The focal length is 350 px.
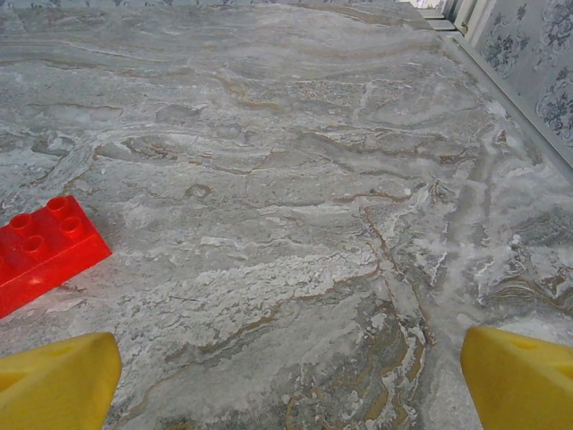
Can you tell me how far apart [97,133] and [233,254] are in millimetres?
135

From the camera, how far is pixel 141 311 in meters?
0.157

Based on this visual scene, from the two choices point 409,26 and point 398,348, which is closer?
point 398,348

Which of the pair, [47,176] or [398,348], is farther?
[47,176]

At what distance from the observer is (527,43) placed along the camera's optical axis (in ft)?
1.159

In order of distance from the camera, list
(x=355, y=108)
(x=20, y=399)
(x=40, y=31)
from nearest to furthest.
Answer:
(x=20, y=399) < (x=355, y=108) < (x=40, y=31)

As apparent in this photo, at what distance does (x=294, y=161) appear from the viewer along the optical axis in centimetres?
22.1

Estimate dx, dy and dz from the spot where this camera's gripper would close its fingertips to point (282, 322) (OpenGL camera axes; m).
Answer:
(-0.003, -0.013, -0.063)

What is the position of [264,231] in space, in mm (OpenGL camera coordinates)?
(-12, -9, -187)

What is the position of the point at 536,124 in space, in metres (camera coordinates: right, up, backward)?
(0.192, 0.070, -0.266)

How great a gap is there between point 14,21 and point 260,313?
1.200 feet

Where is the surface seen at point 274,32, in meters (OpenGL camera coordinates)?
(-0.013, 0.173, -0.330)

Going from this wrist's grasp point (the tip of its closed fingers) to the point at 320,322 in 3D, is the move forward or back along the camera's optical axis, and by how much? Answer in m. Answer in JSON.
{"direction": "forward", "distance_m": 0.064}

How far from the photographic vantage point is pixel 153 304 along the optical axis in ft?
0.524

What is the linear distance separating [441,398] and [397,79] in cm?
23.9

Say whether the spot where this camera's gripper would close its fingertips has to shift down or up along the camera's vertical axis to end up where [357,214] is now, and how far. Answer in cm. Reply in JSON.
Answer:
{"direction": "up", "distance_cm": 3.6}

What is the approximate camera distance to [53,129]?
23.1cm

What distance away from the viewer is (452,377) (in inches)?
5.71

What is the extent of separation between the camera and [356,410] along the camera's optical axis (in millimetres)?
136

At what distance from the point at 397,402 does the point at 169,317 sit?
0.103 m

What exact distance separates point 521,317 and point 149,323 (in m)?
0.171

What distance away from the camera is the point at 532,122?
0.875 feet

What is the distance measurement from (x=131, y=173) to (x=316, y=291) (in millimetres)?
131

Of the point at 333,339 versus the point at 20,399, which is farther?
the point at 333,339

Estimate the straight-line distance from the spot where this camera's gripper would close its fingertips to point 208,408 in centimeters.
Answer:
6.5

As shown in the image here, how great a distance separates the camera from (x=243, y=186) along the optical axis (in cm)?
20.6

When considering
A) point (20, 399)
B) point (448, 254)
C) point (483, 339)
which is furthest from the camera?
point (448, 254)
